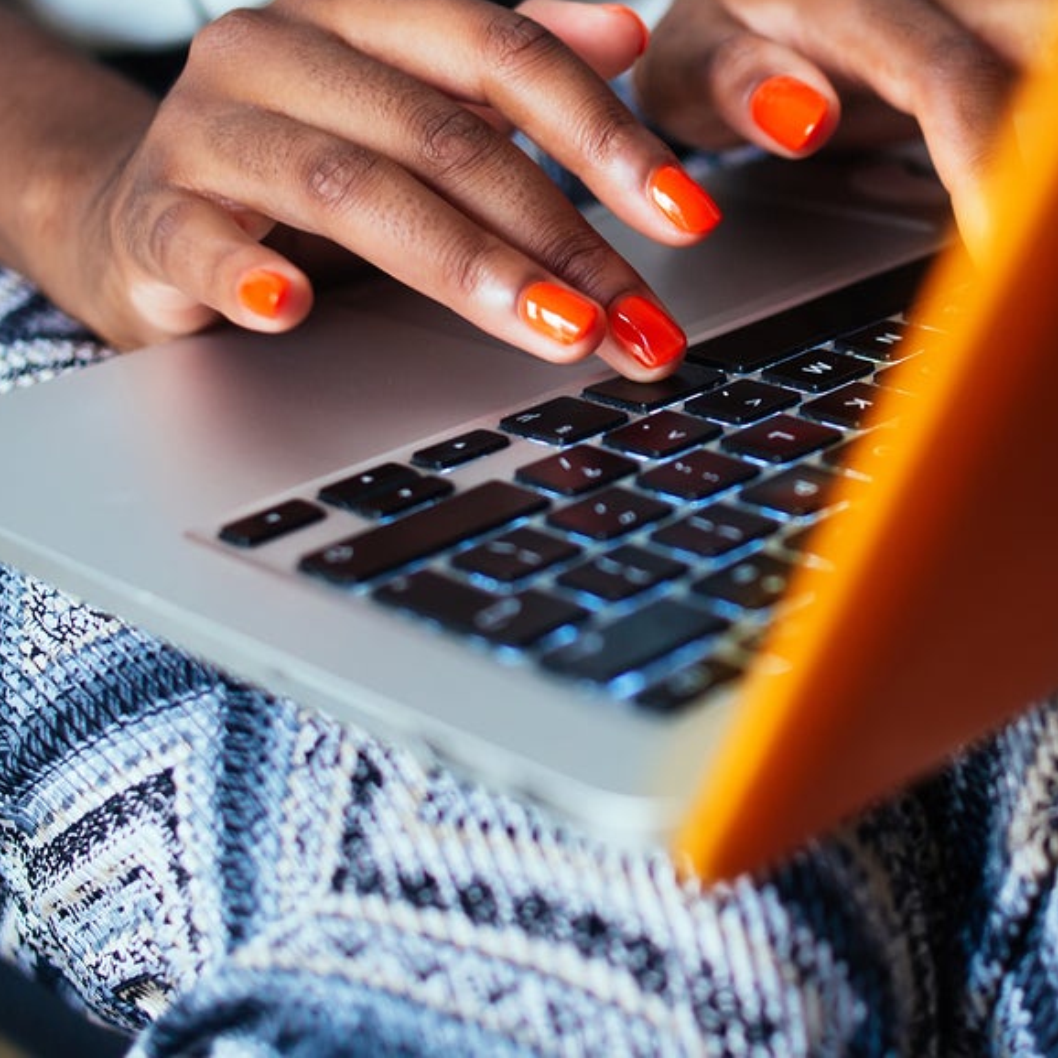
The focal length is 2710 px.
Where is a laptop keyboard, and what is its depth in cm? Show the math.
Location: (619, 506)
Edge pixels: (257, 559), (916, 367)
Apparent span = √((916 − 257)² + (559 − 367)²) = 686 px
Actual span ≈ 13.0 cm
Depth = focal length × actual span / apparent span = 2710 × 13.0 / 686 = 51.4 cm
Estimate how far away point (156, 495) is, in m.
0.53
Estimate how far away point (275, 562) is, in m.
0.50
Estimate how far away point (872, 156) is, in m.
0.75
